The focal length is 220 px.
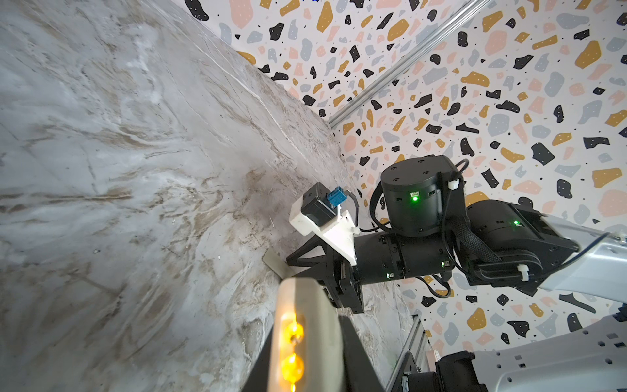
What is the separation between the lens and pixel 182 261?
216mm

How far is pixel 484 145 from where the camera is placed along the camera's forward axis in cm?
66.0

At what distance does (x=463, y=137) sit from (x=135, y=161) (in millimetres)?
819

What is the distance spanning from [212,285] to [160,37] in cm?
34.5

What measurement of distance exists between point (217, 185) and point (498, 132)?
2.568 ft

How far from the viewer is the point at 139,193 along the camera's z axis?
211mm

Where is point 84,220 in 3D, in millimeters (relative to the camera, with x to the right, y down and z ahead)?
(-176, 10, 171)

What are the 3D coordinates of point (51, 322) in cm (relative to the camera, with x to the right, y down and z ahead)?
(-16.3, 6.9, 13.8)

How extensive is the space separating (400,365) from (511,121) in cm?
68.7

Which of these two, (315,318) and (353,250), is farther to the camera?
(353,250)

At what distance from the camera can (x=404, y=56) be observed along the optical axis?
750 mm

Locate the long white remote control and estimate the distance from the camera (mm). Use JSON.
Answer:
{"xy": [318, 322], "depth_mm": 65}

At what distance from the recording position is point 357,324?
1.352 feet

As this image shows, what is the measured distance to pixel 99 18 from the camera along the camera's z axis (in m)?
0.258

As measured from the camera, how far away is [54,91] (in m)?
0.192

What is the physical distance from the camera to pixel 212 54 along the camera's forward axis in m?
0.414

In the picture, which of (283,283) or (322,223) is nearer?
(283,283)
